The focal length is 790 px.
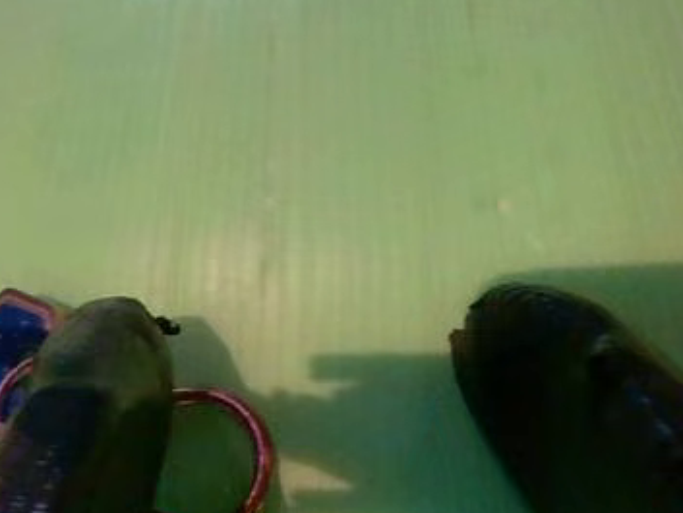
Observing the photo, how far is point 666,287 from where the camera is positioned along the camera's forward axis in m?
0.108

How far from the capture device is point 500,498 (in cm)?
10.2

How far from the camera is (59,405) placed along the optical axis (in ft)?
0.231

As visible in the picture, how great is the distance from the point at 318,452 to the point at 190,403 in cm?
2.0

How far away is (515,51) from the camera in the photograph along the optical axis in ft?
0.426

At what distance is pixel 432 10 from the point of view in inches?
5.38

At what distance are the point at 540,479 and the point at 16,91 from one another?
114mm

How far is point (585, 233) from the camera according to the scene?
0.113m

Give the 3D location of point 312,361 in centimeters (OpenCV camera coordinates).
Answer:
(-0.4, 1.5, 11.0)

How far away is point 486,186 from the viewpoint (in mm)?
119

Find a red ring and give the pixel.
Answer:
[266,453]

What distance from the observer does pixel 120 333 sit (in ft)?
0.304

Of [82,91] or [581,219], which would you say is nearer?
[581,219]

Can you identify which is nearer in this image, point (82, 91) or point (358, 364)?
point (358, 364)

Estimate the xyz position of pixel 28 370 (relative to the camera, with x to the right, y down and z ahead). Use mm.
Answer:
(-45, 17, 107)

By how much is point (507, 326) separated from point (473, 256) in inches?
0.60
